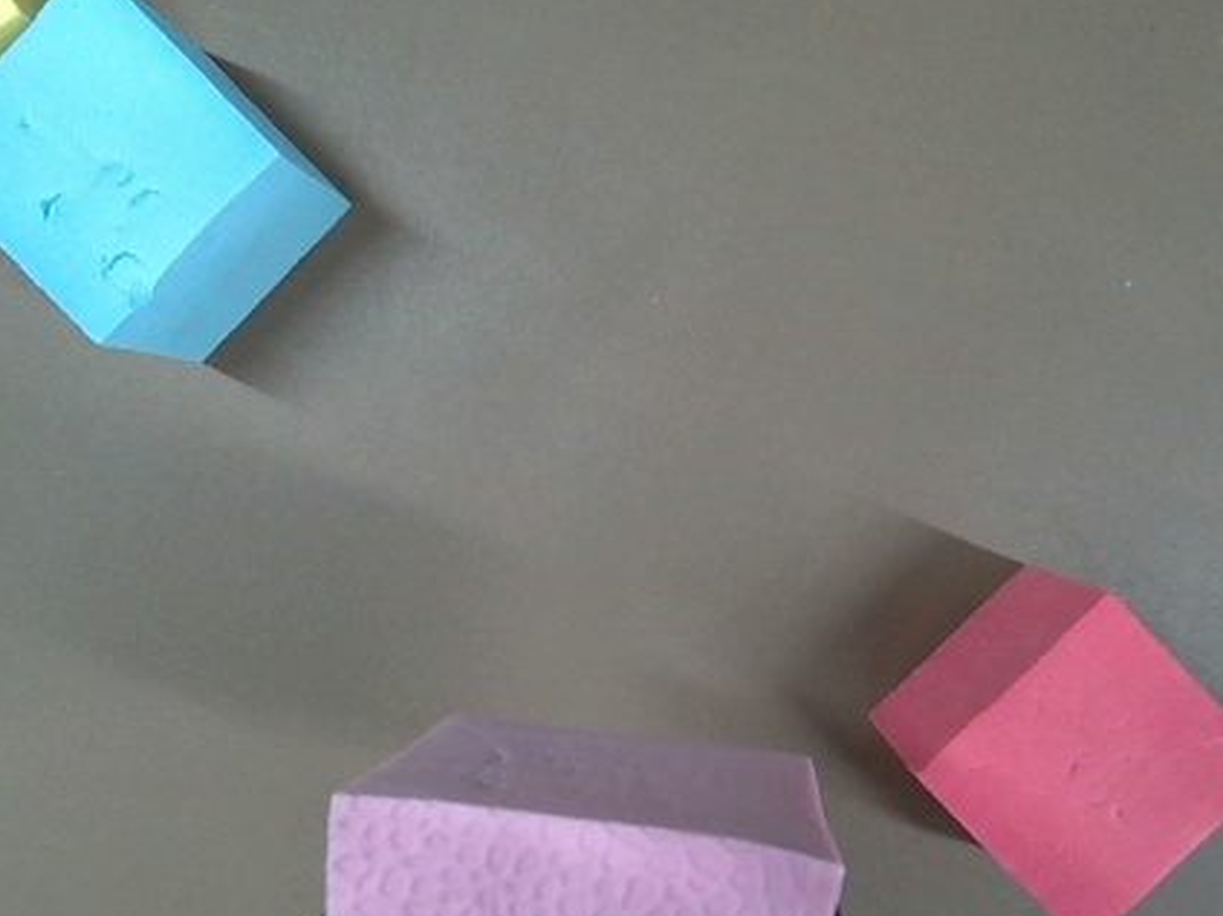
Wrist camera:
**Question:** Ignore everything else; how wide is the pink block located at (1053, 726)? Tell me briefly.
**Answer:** Just about 7.9cm.

